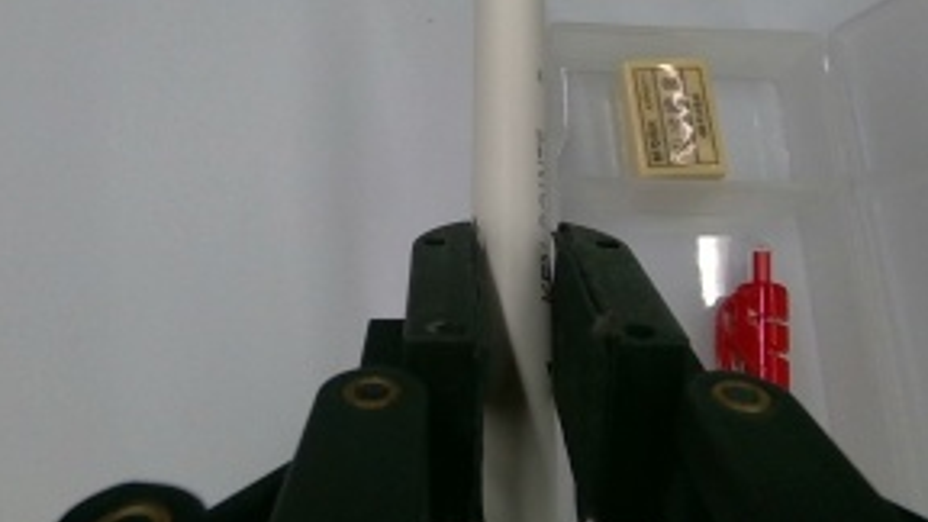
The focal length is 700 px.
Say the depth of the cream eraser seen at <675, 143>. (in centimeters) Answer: approximately 17.2 cm
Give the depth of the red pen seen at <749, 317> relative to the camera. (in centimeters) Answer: approximately 16.2 cm
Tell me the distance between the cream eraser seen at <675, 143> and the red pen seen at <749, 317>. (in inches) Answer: approximately 1.8 in
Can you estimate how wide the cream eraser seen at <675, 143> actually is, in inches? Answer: approximately 0.9 in
